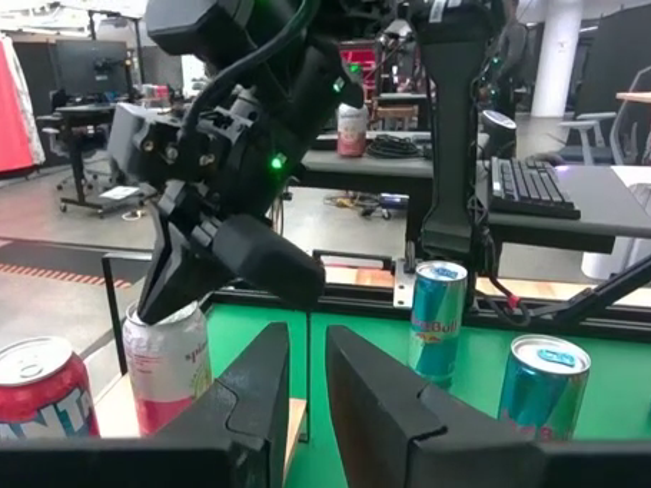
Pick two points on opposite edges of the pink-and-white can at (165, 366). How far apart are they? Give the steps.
Real size ≈ 6.7 cm
Edges: (128, 370), (209, 363)
Size in pixels = √((209 − 128)² + (370 − 363)²) = 81 px
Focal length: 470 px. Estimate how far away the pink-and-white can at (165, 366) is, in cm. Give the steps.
Distance = focal length × real size / size in pixels = 470 × 6.7 / 81 = 38.9 cm
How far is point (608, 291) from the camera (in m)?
0.573
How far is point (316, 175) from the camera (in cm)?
103.9
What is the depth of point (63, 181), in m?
5.081
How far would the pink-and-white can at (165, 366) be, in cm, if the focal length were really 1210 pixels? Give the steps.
Distance = focal length × real size / size in pixels = 1210 × 6.7 / 81 = 100.1 cm
